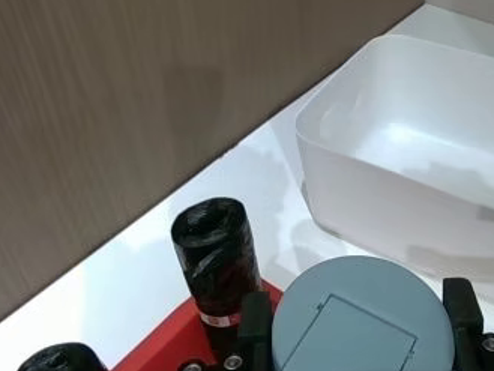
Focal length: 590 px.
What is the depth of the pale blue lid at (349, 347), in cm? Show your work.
Physical span ≈ 5.0 cm
Opposite edges: (273, 358), (453, 333)
Apparent span = sqrt((453 - 273)^2 + (358 - 333)^2) = 182 px
Distance from the camera = focal length * physical span / apparent span = 590 * 5.0 / 182 = 16.2 cm
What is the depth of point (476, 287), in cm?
49.8
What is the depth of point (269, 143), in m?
0.680
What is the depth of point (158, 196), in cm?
60.3
